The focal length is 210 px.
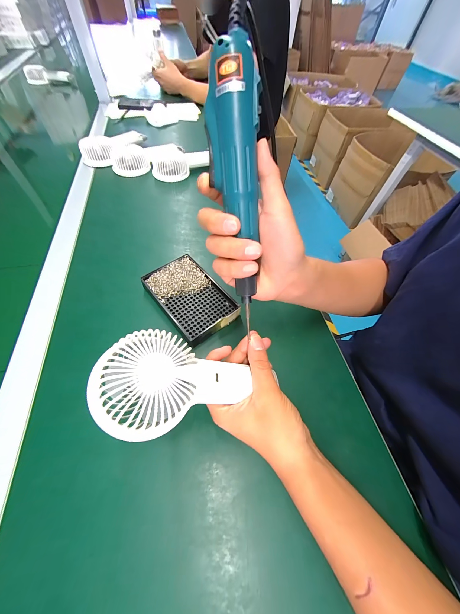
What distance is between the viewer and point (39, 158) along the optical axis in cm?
133.3

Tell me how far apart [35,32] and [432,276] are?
1884 mm

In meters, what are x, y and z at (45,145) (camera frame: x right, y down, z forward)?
(-1.159, -1.013, 1.339)

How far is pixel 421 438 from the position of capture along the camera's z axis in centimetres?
23.9

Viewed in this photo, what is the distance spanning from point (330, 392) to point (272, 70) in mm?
965

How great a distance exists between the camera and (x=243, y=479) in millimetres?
223

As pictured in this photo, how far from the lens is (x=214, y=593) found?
0.182 metres

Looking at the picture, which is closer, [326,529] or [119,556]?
[326,529]

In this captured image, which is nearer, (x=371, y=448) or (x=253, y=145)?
(x=253, y=145)

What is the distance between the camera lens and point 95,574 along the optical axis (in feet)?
0.607

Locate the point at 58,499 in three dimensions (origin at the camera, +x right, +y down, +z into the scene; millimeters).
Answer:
(-169, 189, 210)

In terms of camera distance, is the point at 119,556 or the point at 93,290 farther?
the point at 93,290

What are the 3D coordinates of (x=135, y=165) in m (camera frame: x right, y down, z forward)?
(-0.228, -0.340, 0.513)

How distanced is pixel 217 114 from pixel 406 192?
123.7 centimetres

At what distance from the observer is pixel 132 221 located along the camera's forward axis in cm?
42.9

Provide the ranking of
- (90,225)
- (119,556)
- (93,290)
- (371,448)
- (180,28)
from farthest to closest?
(180,28) → (90,225) → (93,290) → (371,448) → (119,556)

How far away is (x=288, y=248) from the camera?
0.629 feet

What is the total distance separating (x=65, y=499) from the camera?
8.25 inches

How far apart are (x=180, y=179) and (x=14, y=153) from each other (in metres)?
1.428

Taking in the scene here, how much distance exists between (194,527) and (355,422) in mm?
206

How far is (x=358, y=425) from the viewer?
0.841 feet

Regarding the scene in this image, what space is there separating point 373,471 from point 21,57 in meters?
1.946

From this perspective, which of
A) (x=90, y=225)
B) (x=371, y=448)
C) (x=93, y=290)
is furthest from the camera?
(x=90, y=225)
